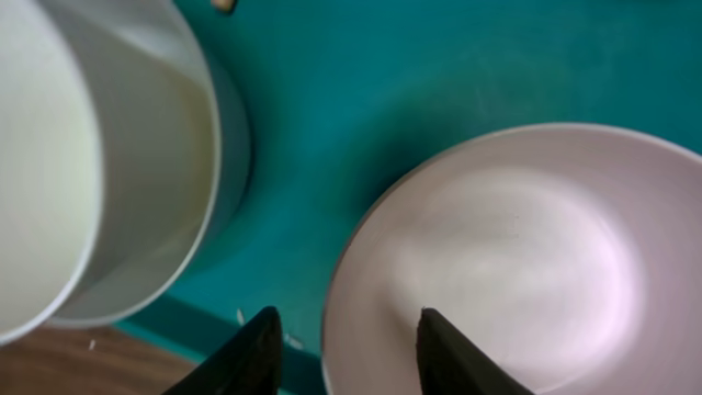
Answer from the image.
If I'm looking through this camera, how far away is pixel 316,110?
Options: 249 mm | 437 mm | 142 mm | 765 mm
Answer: 142 mm
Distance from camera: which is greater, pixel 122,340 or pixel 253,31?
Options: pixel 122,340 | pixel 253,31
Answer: pixel 122,340
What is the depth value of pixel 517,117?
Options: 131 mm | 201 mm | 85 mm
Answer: 131 mm
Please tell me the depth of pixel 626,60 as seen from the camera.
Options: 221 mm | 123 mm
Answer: 123 mm
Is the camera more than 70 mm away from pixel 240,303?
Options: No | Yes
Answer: Yes
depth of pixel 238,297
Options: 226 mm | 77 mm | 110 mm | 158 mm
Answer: 158 mm
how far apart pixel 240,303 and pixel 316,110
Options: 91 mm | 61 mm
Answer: 91 mm
